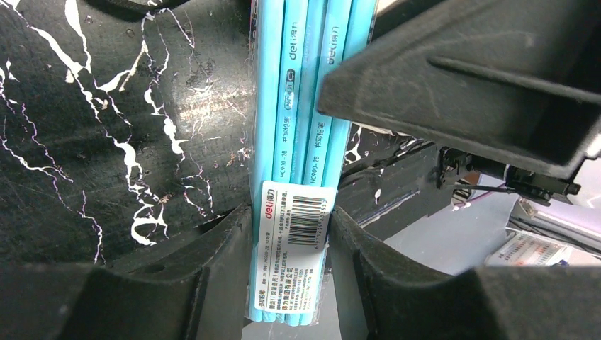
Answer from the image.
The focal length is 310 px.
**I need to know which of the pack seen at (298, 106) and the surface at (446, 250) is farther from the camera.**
the surface at (446, 250)

